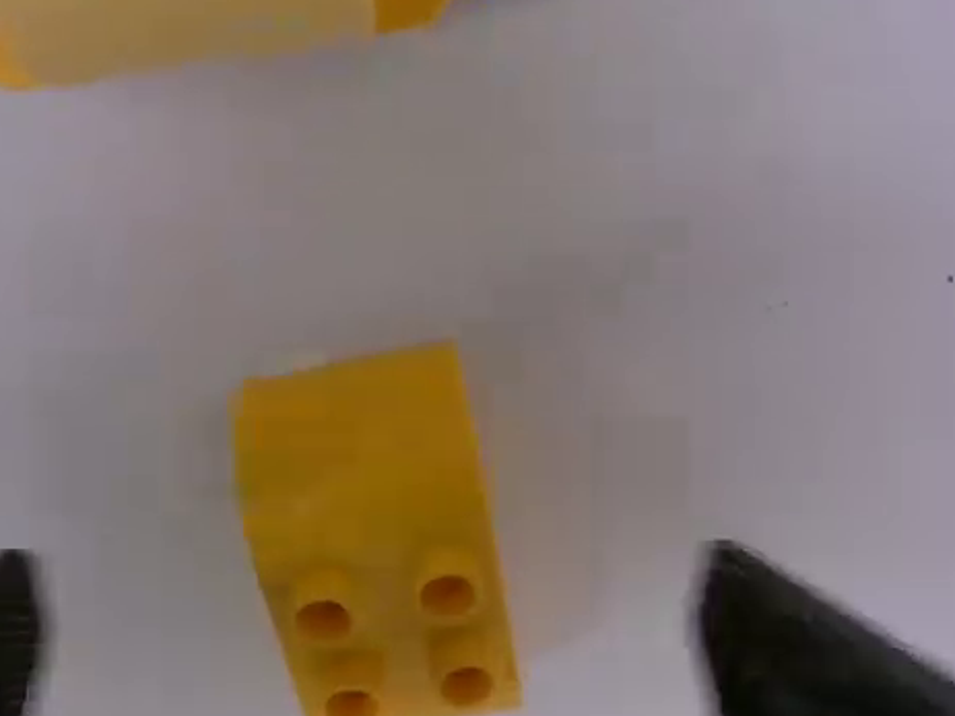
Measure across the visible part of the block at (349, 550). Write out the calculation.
True size ≈ 2.9 cm
Opposite edges: (256, 569), (489, 523)
Apparent size = sqrt((489 - 256)^2 + (569 - 523)^2) = 237 px
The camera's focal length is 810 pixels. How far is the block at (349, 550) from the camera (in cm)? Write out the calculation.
Depth = focal length * true size / apparent size = 810 * 2.9 / 237 = 9.9 cm
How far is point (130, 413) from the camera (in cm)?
11.6
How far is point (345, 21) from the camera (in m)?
0.07
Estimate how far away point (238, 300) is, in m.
0.11
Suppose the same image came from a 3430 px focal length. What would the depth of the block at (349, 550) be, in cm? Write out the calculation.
Depth = focal length * true size / apparent size = 3430 * 2.9 / 237 = 42.0 cm
